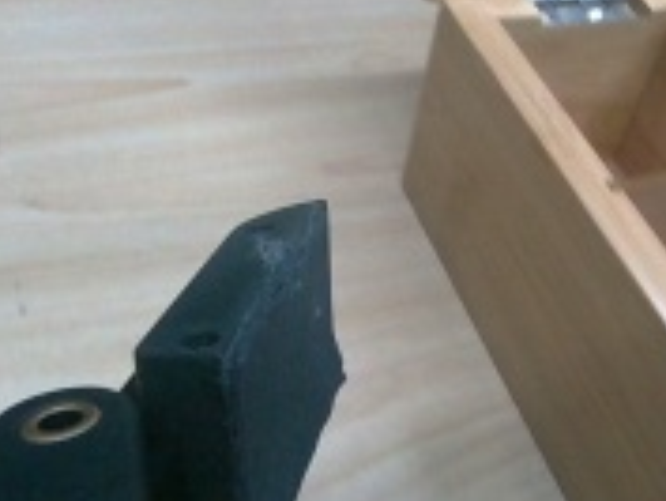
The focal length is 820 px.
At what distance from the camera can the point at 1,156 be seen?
276 mm

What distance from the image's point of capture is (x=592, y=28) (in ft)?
0.772

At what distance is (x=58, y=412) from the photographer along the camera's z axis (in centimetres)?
7.3

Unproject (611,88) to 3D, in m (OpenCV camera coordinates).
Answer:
(0.092, -0.054, 0.259)

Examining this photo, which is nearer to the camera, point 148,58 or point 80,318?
point 80,318

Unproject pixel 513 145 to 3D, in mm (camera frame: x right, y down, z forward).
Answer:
(46, -27, 204)

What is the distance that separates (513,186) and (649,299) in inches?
2.20

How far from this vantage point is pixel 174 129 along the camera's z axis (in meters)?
0.291

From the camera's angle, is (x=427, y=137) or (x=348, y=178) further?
(x=348, y=178)

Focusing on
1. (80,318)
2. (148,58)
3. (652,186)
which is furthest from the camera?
(148,58)

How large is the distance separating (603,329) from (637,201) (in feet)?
0.110

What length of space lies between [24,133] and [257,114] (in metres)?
0.074

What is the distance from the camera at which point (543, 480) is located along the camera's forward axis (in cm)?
21.2

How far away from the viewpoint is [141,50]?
0.317 metres

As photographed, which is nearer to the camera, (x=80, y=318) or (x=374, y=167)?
(x=80, y=318)

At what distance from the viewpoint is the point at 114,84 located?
0.996ft

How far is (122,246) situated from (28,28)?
0.114 metres

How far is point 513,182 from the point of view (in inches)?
8.16

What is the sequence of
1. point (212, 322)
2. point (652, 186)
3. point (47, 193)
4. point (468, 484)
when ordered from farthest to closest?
point (47, 193), point (468, 484), point (652, 186), point (212, 322)

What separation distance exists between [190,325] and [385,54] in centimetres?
27.0

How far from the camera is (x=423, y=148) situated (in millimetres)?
259

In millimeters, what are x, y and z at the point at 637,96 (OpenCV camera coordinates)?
(104, -53, 266)

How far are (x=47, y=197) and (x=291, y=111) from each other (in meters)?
0.087
